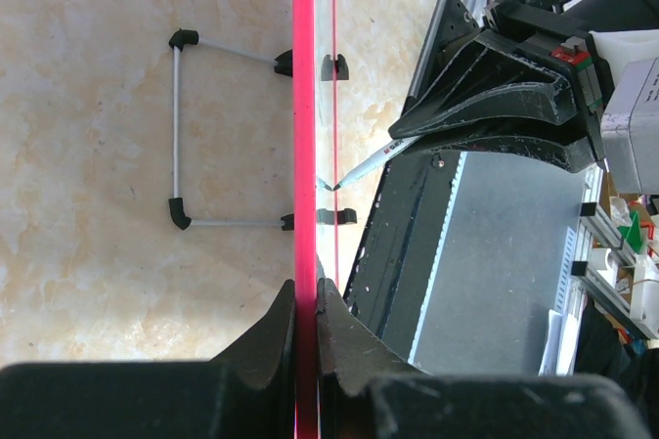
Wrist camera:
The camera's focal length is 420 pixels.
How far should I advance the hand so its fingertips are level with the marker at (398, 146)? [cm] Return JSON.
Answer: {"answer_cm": 15.6}
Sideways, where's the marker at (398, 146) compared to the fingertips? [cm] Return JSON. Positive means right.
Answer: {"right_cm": 6.2}
